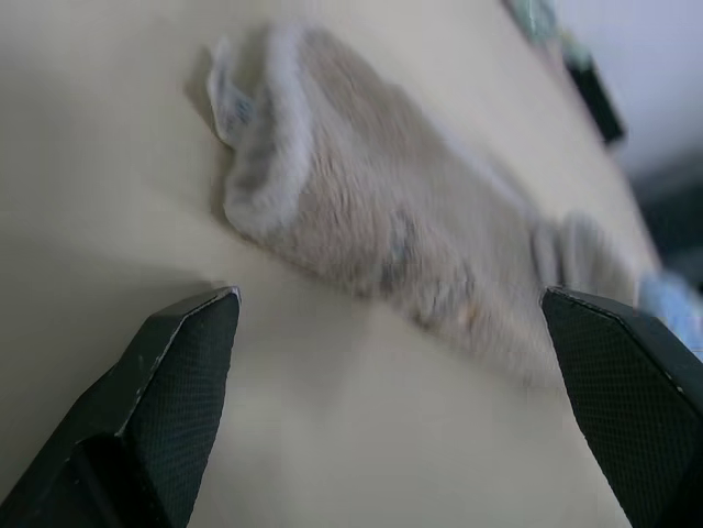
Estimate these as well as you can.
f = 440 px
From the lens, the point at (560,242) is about 23.8 cm away.
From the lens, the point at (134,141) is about 9.8 cm away.
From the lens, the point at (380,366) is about 13.0 cm away.
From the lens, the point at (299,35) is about 13.3 cm away.
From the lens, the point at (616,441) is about 7.2 cm away.
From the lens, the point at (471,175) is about 20.6 cm away.
